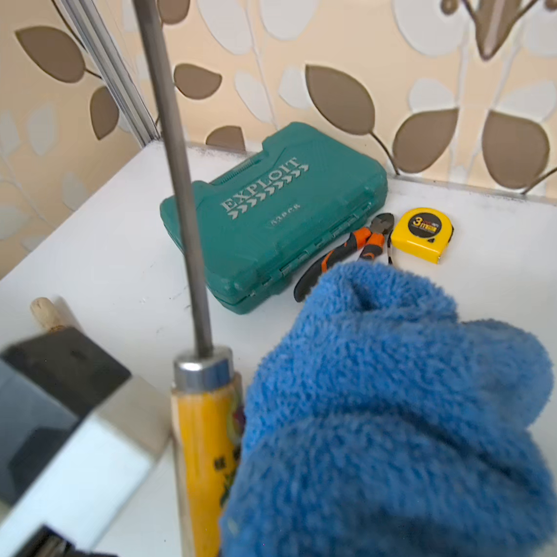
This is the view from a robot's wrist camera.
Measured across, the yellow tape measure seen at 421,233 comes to 5.8 cm.
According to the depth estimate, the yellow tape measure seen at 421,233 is 36.2 cm from the camera.
